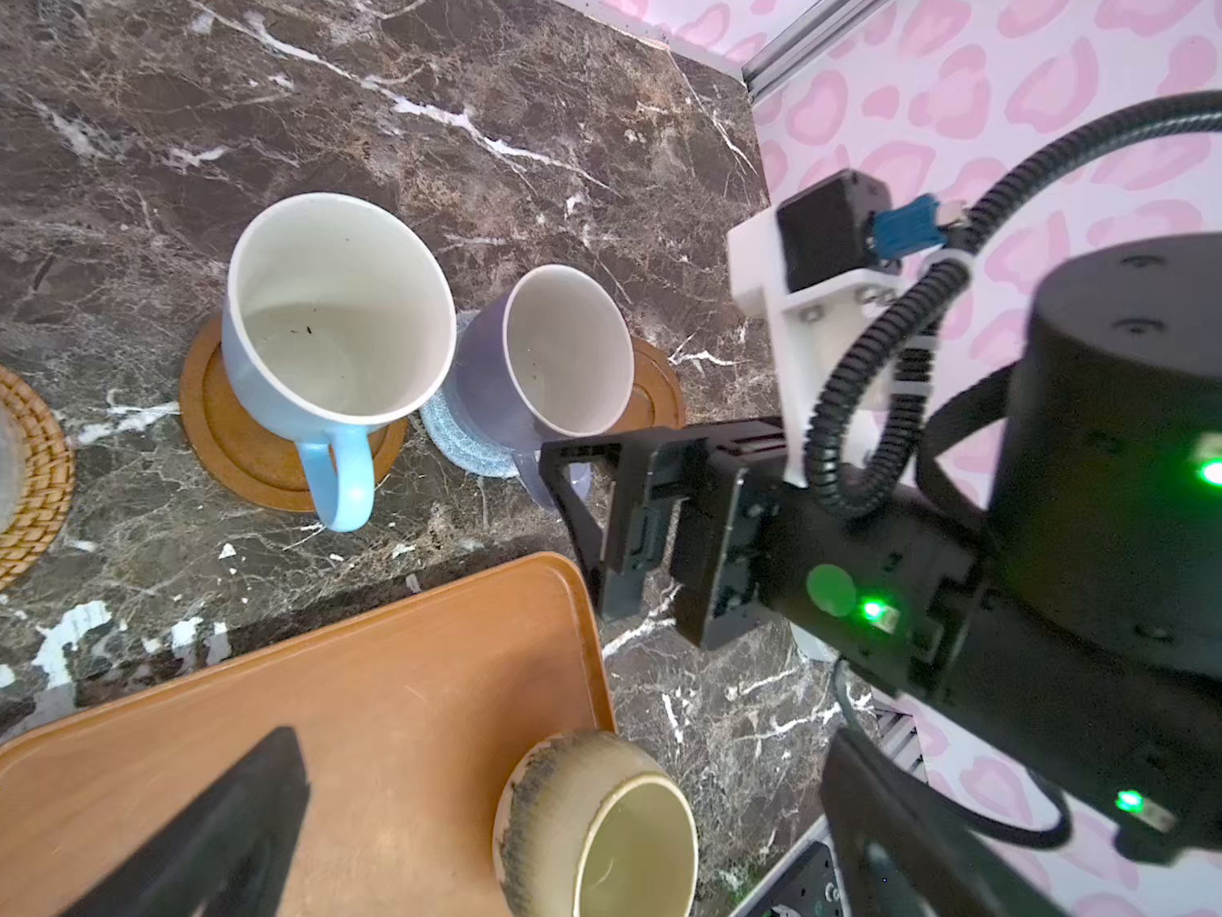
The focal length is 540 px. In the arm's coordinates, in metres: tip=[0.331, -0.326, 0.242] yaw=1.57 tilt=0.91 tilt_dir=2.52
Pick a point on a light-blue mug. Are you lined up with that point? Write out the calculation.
Light-blue mug: at (338, 309)
Spot straight below the gripper: (294, 644)
Gap right in the image ≈ 0.000 m
Gap up in the image ≈ 0.154 m
Image right, in the arm's axes = (cos(yaw), sin(yaw)) = (cos(1.57), sin(1.57)) = (0.001, 1.000)
Image up, in the arm's axes = (-sin(yaw), cos(yaw)) = (-1.000, 0.001)
Move = gap right × image right + gap up × image up = 0.000 × (0.001, 1.000) + 0.154 × (-1.000, 0.001) = (-0.154, 0.000) m
Target = tip + move = (0.331, -0.326) + (-0.154, 0.000) = (0.177, -0.326) m
Length of the move = √((-0.154)² + 0.000²) = 0.154 m
Lined up (within 0.02 m)? 0.154 ≥ 0.02, so no
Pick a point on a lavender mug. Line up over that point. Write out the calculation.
Lavender mug: at (511, 406)
Spot straight below the gripper: (294, 644)
Gap right in the image ≈ 0.076 m
Gap up in the image ≈ 0.109 m
Image right, in the arm's axes = (cos(yaw), sin(yaw)) = (cos(1.57), sin(1.57)) = (0.001, 1.000)
Image up, in the arm's axes = (-sin(yaw), cos(yaw)) = (-1.000, 0.001)
Move = gap right × image right + gap up × image up = 0.076 × (0.001, 1.000) + 0.109 × (-1.000, 0.001) = (-0.109, 0.076) m
Target = tip + move = (0.331, -0.326) + (-0.109, 0.076) = (0.222, -0.250) m
Length of the move = √((-0.109)² + 0.076²) = 0.133 m
Lined up already (within 0.02 m)? 0.133 ≥ 0.02, so no
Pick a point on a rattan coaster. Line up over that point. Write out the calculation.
Rattan coaster: at (20, 544)
Spot straight below the gripper: (294, 644)
Gap right in the image ≈ -0.105 m
Gap up in the image ≈ 0.041 m
Image right, in the arm's axes = (cos(yaw), sin(yaw)) = (cos(1.57), sin(1.57)) = (0.001, 1.000)
Image up, in the arm's axes = (-sin(yaw), cos(yaw)) = (-1.000, 0.001)
Move = gap right × image right + gap up × image up = -0.105 × (0.001, 1.000) + 0.041 × (-1.000, 0.001) = (-0.041, -0.105) m
Target = tip + move = (0.331, -0.326) + (-0.041, -0.105) = (0.290, -0.431) m
Length of the move = √((-0.041)² + (-0.105)²) = 0.113 m
Lined up already (within 0.02 m)? 0.113 ≥ 0.02, so no
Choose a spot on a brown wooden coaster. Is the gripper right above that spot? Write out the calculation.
Brown wooden coaster: at (247, 457)
Spot straight below the gripper: (294, 644)
Gap right in the image ≈ -0.029 m
Gap up in the image ≈ 0.083 m
Image right, in the arm's axes = (cos(yaw), sin(yaw)) = (cos(1.57), sin(1.57)) = (0.001, 1.000)
Image up, in the arm's axes = (-sin(yaw), cos(yaw)) = (-1.000, 0.001)
Move = gap right × image right + gap up × image up = -0.029 × (0.001, 1.000) + 0.083 × (-1.000, 0.001) = (-0.083, -0.029) m
Target = tip + move = (0.331, -0.326) + (-0.083, -0.029) = (0.248, -0.355) m
Length of the move = √((-0.083)² + (-0.029)²) = 0.088 m
Lined up (within 0.02 m)? 0.088 ≥ 0.02, so no
